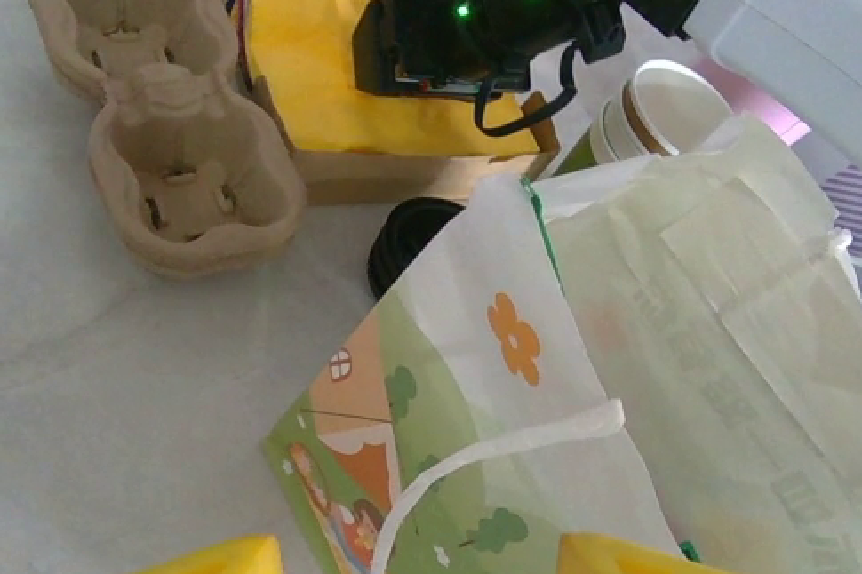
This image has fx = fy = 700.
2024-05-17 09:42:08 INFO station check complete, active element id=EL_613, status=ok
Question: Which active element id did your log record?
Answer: The log recorded the active element id as EL_613.

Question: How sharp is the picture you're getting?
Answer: A bit soft and grainy

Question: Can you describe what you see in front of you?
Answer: I see a pale surface cluttered with a moulded cardboard cup carrier, an illustrated bag, a translucent bag, some cups, a cardboard box with something yellow in it, and a black device.

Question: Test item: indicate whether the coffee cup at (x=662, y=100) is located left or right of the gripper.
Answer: Right

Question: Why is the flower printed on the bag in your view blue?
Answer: The flower printed on the bag is actually orange, not blue.

